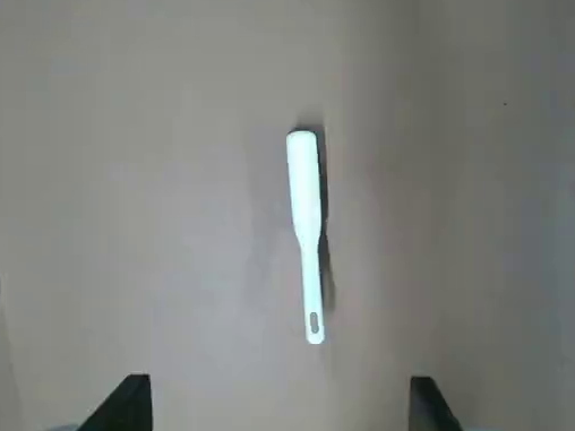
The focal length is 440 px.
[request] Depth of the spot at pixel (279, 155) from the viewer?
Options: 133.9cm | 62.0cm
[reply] 62.0cm
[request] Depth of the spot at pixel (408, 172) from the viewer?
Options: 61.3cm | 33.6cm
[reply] 61.3cm
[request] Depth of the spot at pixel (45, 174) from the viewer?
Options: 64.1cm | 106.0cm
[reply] 64.1cm
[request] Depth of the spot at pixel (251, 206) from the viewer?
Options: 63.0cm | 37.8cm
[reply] 63.0cm
